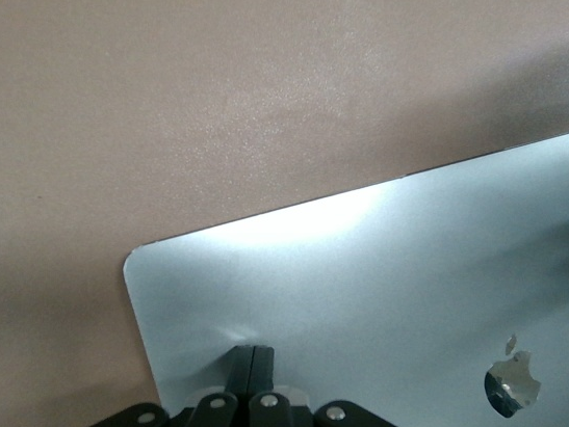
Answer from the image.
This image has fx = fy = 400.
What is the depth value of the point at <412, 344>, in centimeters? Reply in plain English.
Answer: The point at <412, 344> appears at a camera distance of 18.2 centimeters.
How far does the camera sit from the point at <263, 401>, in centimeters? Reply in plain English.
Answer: The point at <263, 401> has a depth from the camera of 11.6 centimeters.
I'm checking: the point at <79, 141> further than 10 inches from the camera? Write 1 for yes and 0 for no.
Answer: 0
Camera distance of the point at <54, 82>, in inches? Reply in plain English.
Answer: The depth of the point at <54, 82> is 5.9 inches.
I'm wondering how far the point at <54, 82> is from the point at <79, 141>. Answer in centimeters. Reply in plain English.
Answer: Measured in 3D, the distance from the point at <79, 141> to the point at <54, 82> is 2.3 centimeters.
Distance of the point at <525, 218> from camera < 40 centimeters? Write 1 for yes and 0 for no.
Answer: 1
